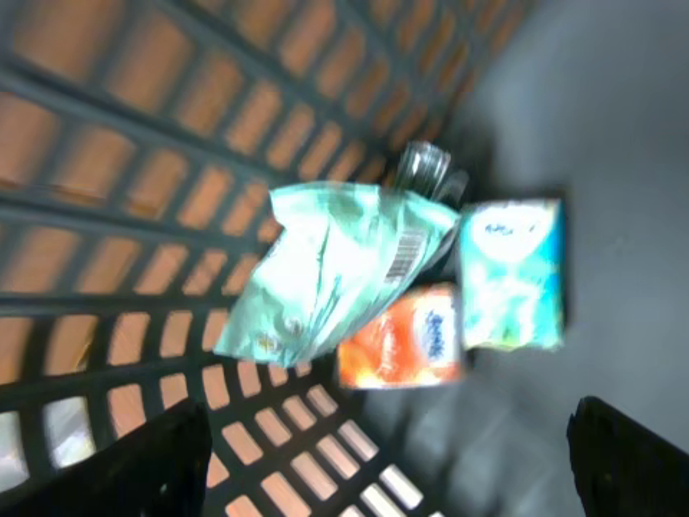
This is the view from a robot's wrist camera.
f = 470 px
Prompt: Report the depth value at the point at (105, 108).
A. 0.249 m
B. 0.074 m
C. 0.136 m
D. 0.456 m
Response: C

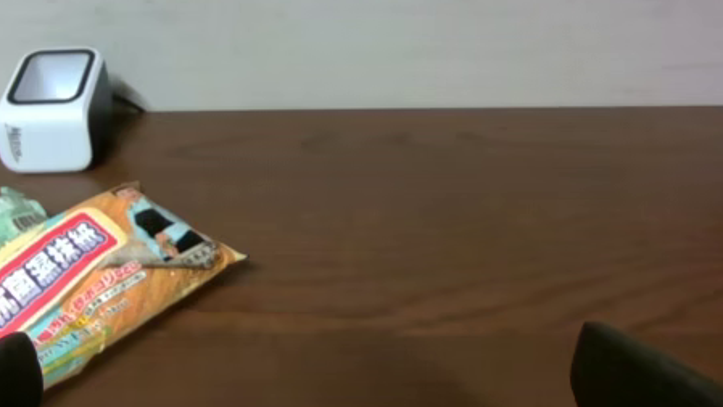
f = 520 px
Prompt: Report the depth value at the point at (654, 49).
A. 0.608 m
B. 0.309 m
Response: A

